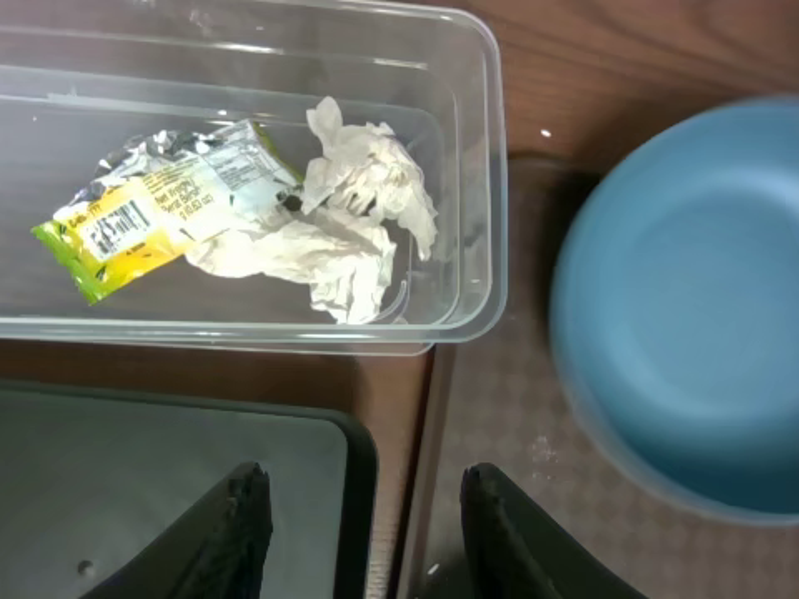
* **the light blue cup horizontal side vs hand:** Right
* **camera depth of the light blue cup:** 318 millimetres
